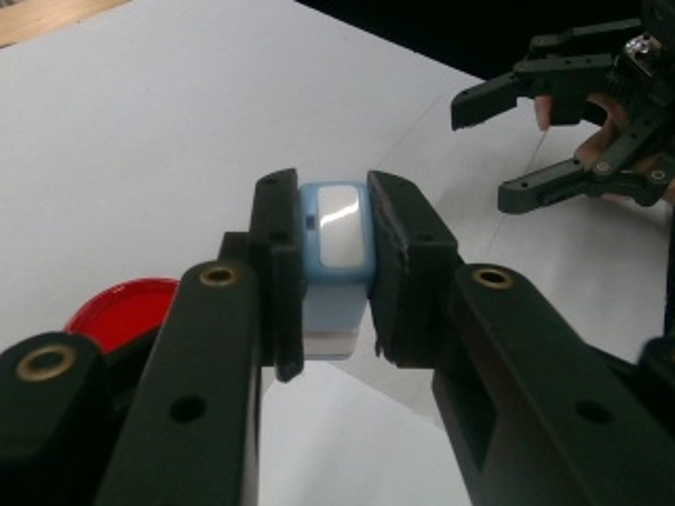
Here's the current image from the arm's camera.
Operator: Is the distance from the camera to the red dish at column 121, row 306 greater than the distance to the spot at pixel column 444, row 384? Answer yes or no.
Robot: Yes.
Operator: Compute the norm of the vector from the spot at pixel column 106, row 308 to the red dish at column 121, row 306. (in centimetres) Just the number.
Robot: 0.6
Operator: What's the depth of the spot at pixel column 117, row 213 in this frame (centimetres)? Just the number.
Robot: 25.5
Operator: Depth comparison between the spot at pixel column 138, row 315 and the spot at pixel column 441, row 85: which is farther?
Robot: spot at pixel column 441, row 85
Operator: Is the spot at pixel column 397, row 466 nearer than 12 cm to the camera or not? Answer yes or no.
Robot: No.
Operator: how far is it the spot at pixel column 138, row 315 to the spot at pixel column 184, row 138
(in centimetres) Just the number.
Robot: 15.1
